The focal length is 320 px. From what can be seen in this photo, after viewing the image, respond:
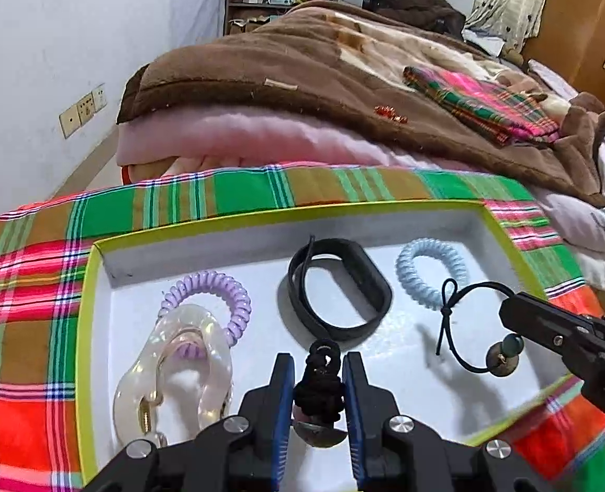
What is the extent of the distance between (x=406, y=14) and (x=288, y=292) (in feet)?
7.21

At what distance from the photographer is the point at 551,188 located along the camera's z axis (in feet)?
1.38

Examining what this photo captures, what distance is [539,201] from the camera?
0.42 m

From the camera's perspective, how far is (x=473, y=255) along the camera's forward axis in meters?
0.23

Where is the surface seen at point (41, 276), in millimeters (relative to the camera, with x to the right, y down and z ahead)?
(-187, 16, 174)

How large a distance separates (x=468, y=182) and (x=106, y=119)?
1234 mm

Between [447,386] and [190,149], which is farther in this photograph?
[190,149]

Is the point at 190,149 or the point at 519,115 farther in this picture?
the point at 519,115

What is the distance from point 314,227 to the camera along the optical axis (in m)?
0.20

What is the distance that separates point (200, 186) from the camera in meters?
0.24

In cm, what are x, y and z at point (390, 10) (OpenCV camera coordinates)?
(53.7, -155.5, 162.5)

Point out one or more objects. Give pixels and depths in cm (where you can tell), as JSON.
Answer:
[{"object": "black knotted cord ornament", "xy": [317, 386]}, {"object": "yellow-rimmed tray", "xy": [87, 317], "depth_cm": 13.6}, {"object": "thin black cord bracelet", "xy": [466, 325]}]

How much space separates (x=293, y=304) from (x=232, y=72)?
1.080ft

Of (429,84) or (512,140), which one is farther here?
(429,84)

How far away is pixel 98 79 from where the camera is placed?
2.889 ft

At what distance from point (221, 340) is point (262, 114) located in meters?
0.30

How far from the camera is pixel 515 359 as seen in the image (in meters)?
0.14

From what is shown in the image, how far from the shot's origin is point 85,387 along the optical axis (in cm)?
11.3
